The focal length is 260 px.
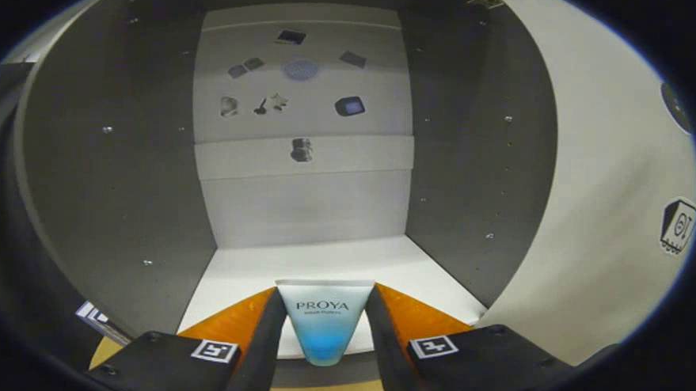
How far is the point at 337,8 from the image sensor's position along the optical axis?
14.28 inches

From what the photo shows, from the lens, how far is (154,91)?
0.222 m

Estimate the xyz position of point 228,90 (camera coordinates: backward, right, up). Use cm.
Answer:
(-37.2, -19.7, 20.7)

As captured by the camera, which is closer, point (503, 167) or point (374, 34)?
point (503, 167)

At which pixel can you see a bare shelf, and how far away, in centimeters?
(317,258), 42.6 centimeters

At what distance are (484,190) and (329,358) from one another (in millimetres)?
256

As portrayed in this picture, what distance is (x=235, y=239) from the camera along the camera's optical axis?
0.446 metres

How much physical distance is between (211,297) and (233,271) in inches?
2.97

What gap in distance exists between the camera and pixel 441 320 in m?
0.093

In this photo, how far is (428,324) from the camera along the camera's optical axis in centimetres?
9.0

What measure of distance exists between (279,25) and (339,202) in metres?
0.394

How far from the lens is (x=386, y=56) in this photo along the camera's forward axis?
41.1 centimetres

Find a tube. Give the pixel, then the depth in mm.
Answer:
(324, 319), 145 mm

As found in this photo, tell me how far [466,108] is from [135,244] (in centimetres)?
41.3

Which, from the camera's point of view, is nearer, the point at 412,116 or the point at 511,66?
the point at 511,66

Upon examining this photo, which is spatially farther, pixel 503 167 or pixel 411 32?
pixel 411 32

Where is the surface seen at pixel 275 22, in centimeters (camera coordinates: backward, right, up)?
(-35.2, -12.0, 35.9)

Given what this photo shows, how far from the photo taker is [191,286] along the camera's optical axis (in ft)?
0.992

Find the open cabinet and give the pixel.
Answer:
(111, 167)

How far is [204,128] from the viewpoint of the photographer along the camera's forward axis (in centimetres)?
37.7
